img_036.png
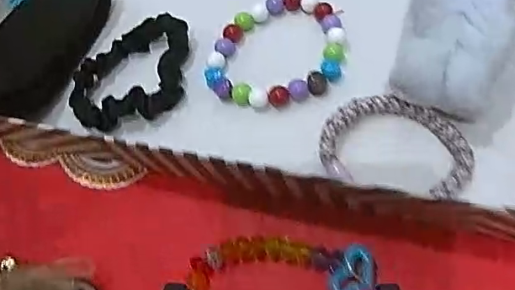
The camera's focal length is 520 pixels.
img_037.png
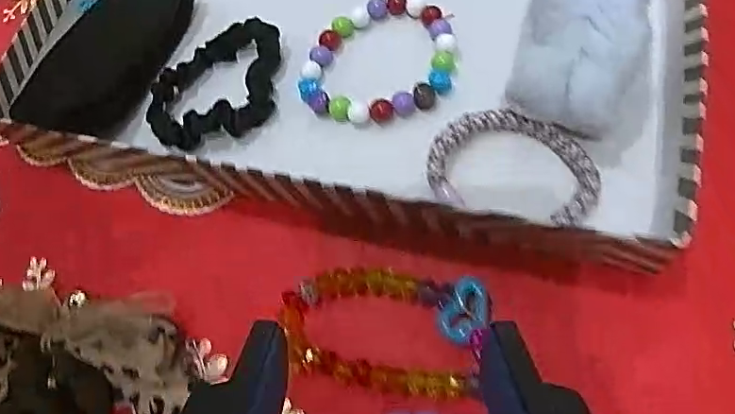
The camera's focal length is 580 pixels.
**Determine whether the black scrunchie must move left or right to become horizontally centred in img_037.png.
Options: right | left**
right

